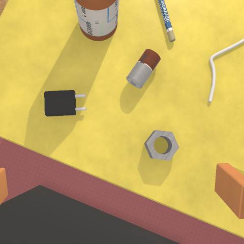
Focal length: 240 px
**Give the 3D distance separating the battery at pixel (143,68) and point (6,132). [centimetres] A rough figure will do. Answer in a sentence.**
In the real scene, the battery at pixel (143,68) and point (6,132) are separated by 21 cm, point to point.

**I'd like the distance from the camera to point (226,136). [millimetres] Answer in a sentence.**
The distance from the camera to point (226,136) is 350 mm.

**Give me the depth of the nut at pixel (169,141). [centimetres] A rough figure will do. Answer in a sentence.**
Looking through the camera, the nut at pixel (169,141) is about 33 cm away.

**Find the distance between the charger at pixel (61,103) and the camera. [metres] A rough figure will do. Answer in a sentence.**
The z-distance from the camera to the charger at pixel (61,103) is 0.33 m.

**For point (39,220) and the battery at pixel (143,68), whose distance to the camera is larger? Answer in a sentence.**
Out of point (39,220) and the battery at pixel (143,68), the one further from the camera is point (39,220).

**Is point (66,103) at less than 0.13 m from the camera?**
no

